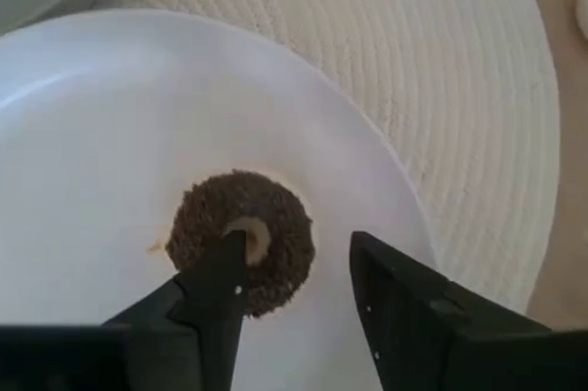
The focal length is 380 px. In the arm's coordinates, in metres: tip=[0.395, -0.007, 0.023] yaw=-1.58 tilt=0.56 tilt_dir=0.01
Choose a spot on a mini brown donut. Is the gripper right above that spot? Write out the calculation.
Mini brown donut: pixel (237, 199)
Spot straight below the gripper: (300, 254)
Gap right in the image ≈ -0.020 m
Gap up in the image ≈ 0.017 m
Image right, in the arm's axes = (cos(yaw), sin(yaw)) = (cos(-1.58), sin(-1.58)) = (-0.009, -1.000)
Image up, in the arm's axes = (-sin(yaw), cos(yaw)) = (1.000, -0.009)
Move = gap right × image right + gap up × image up = -0.020 × (-0.009, -1.000) + 0.017 × (1.000, -0.009) = (0.017, 0.020) m
Goal = tip + move = (0.395, -0.007) + (0.017, 0.020) = (0.412, 0.013) m
Distance to move = √(0.017² + 0.020²) = 0.026 m
Lined up (within 0.02 m)? 0.026 ≥ 0.02, so no
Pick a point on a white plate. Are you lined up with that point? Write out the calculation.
White plate: pixel (60, 132)
Spot straight below the gripper: (300, 254)
Gap right in the image ≈ -0.086 m
Gap up in the image ≈ 0.044 m
Image right, in the arm's axes = (cos(yaw), sin(yaw)) = (cos(-1.58), sin(-1.58)) = (-0.009, -1.000)
Image up, in the arm's axes = (-sin(yaw), cos(yaw)) = (1.000, -0.009)
Move = gap right × image right + gap up × image up = -0.086 × (-0.009, -1.000) + 0.044 × (1.000, -0.009) = (0.045, 0.086) m
Goal = tip + move = (0.395, -0.007) + (0.045, 0.086) = (0.440, 0.079) m
Distance to move = √(0.045² + 0.086²) = 0.097 m
Lined up (within 0.02 m)? 0.097 ≥ 0.02, so no
